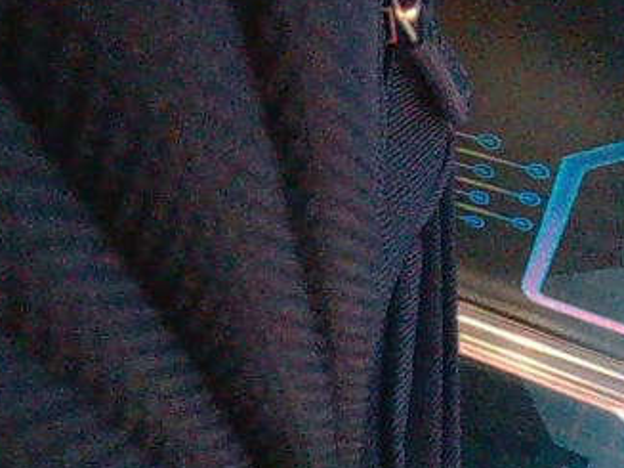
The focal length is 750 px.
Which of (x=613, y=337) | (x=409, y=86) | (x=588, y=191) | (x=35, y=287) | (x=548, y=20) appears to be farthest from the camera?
(x=613, y=337)

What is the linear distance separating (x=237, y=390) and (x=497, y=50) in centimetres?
45.3

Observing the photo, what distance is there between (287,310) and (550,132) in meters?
0.492

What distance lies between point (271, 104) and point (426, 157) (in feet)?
0.293

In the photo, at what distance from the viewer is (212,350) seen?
0.202 feet

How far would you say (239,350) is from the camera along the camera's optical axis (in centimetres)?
6.2

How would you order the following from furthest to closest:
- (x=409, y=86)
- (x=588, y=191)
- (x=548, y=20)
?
1. (x=588, y=191)
2. (x=548, y=20)
3. (x=409, y=86)

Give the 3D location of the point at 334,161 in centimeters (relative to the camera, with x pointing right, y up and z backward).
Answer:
(0.2, 0.7, -6.7)

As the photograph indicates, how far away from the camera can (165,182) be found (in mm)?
58

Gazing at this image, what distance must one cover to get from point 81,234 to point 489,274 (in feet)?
2.254

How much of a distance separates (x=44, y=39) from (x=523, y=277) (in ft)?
2.228

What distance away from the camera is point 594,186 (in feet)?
1.797

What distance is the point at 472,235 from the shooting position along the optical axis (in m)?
0.672

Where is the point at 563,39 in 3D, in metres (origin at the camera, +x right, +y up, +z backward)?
(0.149, 0.115, -0.450)

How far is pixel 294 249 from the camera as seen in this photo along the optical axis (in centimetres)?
6.7

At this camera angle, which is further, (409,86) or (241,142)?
(409,86)

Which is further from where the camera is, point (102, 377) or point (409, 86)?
point (409, 86)

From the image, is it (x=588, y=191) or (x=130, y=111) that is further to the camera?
(x=588, y=191)

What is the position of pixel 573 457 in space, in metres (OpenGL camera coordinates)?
(0.253, -0.217, -0.725)

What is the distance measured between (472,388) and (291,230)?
73.9 centimetres

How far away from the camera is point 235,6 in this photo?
0.062m

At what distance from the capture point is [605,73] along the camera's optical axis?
0.457 m

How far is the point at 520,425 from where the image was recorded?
746 mm
